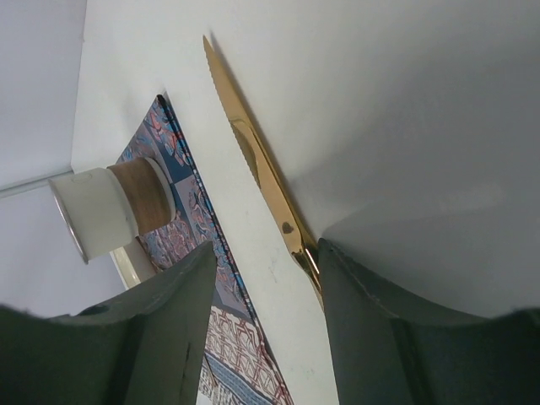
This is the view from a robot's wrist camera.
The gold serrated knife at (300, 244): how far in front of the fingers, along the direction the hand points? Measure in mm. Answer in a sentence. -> Along where the gripper points, the separation between its tips and the gold serrated knife is 7mm.
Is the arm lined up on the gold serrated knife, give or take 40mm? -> yes
